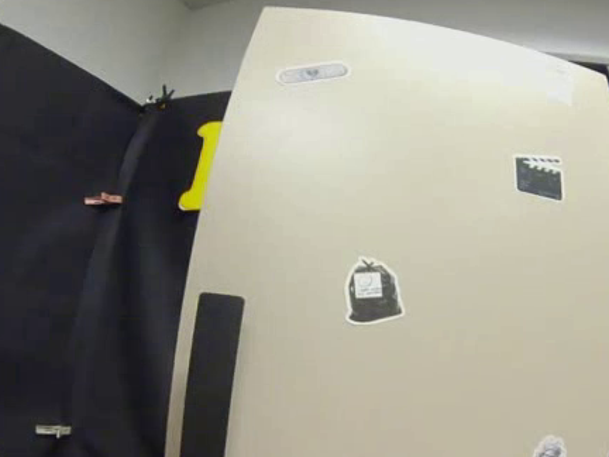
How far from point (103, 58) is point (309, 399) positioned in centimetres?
144.5

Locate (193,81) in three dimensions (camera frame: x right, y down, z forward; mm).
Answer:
(-359, -572, 1414)

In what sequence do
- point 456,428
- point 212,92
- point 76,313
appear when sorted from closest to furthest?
point 456,428
point 76,313
point 212,92

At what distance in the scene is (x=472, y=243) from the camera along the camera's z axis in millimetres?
335

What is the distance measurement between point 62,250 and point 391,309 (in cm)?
94.6

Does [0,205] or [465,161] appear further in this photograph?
[0,205]

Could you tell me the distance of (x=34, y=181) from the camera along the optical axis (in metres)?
0.98

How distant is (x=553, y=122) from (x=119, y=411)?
1.01 metres

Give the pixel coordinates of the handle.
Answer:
[212,391]

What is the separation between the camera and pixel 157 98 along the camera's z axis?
4.403 feet

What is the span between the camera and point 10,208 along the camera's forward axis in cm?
90.6

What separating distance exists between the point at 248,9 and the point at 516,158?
5.235 ft

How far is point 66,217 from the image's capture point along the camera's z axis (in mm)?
1039

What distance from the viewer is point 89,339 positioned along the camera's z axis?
97.2cm

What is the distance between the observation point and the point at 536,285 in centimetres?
31.2

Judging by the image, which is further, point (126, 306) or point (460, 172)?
point (126, 306)

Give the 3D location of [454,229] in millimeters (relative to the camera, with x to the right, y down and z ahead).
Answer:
(116, -3, 341)

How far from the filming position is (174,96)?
138.6cm
